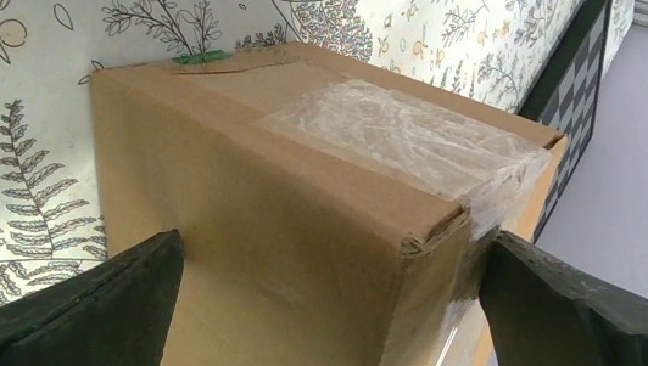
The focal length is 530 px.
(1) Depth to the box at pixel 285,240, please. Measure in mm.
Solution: Approx. 118 millimetres.
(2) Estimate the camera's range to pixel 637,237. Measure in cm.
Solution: Approx. 71.4 centimetres.
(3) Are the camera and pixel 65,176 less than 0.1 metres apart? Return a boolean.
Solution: False
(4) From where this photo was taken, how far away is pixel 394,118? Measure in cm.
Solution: Approx. 15.0 centimetres.
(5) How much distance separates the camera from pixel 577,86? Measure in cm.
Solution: Approx. 57.1 centimetres.
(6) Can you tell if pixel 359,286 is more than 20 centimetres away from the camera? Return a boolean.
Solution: False
